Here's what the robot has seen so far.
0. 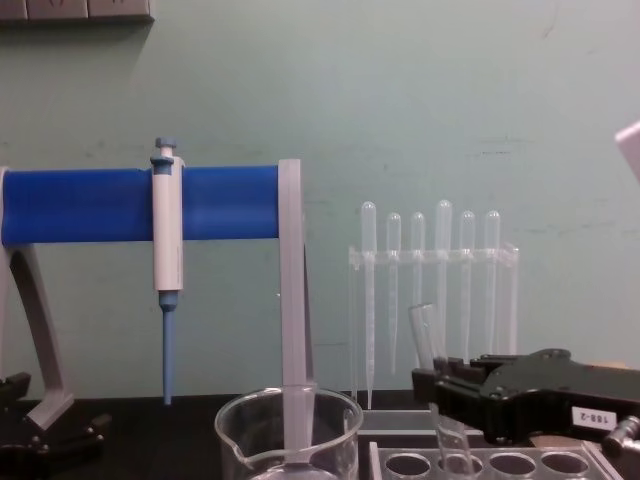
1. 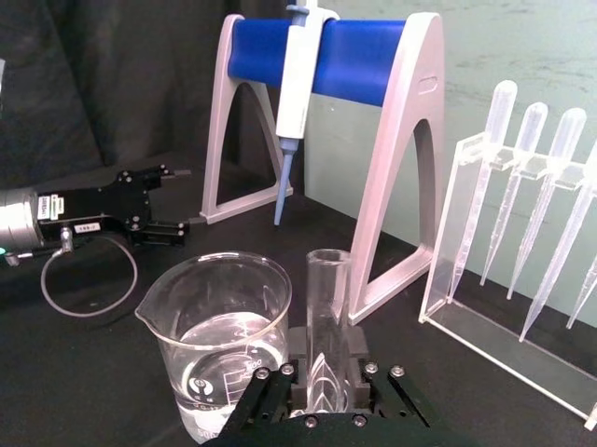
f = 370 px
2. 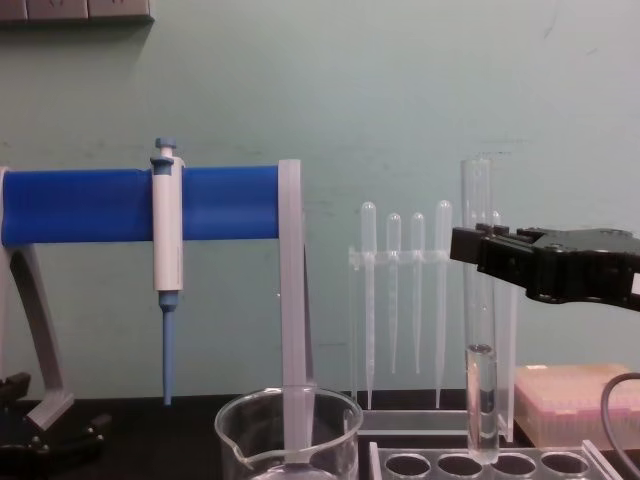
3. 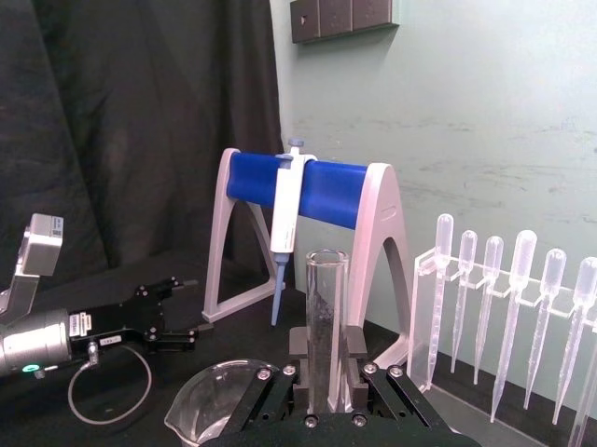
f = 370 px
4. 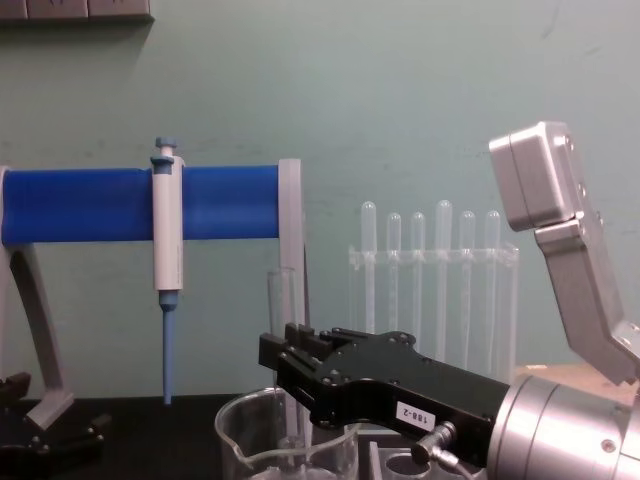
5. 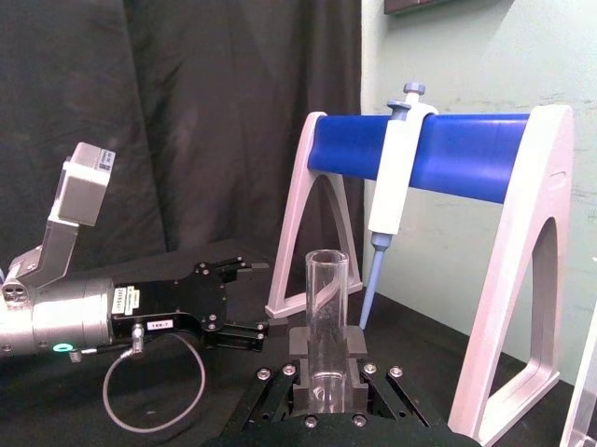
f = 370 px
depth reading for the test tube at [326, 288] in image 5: 0.141 metres
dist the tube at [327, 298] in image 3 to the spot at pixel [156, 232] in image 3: 0.800 metres
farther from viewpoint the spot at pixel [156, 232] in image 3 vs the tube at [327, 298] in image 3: the spot at pixel [156, 232] in image 3
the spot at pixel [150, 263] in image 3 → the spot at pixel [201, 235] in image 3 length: 0.149 metres
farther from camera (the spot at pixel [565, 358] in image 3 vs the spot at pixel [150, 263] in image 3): the spot at pixel [150, 263] in image 3
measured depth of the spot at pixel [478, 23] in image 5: 0.640 metres
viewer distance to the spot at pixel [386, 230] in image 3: 0.393 metres
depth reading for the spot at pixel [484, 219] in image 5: 0.732 metres
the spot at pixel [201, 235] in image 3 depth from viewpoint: 0.927 metres
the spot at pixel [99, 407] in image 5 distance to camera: 0.364 metres
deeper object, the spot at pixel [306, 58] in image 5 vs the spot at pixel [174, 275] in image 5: the spot at pixel [306, 58] in image 5
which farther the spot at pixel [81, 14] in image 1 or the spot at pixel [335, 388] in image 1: the spot at pixel [81, 14] in image 1
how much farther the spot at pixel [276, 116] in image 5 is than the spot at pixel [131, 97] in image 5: 0.158 metres
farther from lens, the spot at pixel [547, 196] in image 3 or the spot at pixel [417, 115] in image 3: the spot at pixel [417, 115] in image 3
